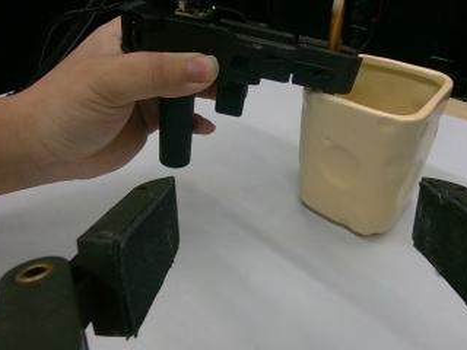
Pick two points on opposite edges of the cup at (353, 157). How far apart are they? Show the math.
Real size ~ 12.9 cm
Endpoints: (332, 219), (388, 59)
Size in the image = sqrt((388 - 332)**2 + (219 - 59)**2) = 170 px
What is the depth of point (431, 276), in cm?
22.1
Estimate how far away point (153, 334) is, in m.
0.195
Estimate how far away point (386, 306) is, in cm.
20.5
